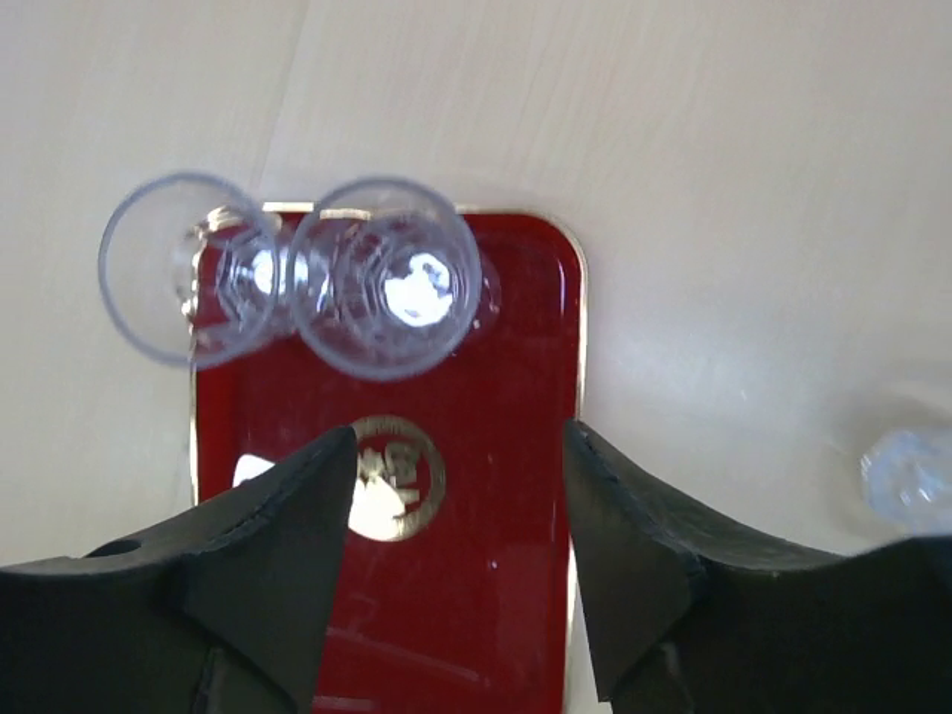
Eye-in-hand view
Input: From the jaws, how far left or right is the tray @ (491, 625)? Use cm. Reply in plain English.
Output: The left/right displacement of the tray @ (491, 625) relative to the tool tip is 1.1 cm to the right.
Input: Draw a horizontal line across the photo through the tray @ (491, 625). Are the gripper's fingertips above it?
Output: Yes.
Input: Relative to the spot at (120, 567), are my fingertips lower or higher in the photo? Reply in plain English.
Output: The fingertips are higher in the photo.
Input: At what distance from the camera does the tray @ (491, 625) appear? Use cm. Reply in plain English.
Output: The z-distance from the camera to the tray @ (491, 625) is 26.5 cm.
